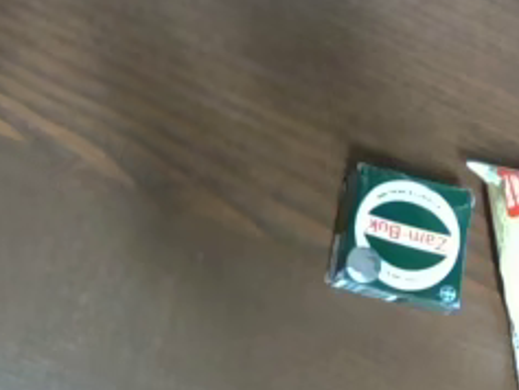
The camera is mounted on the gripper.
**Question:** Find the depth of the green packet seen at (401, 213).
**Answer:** approx. 36cm

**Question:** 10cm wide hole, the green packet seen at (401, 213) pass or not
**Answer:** yes

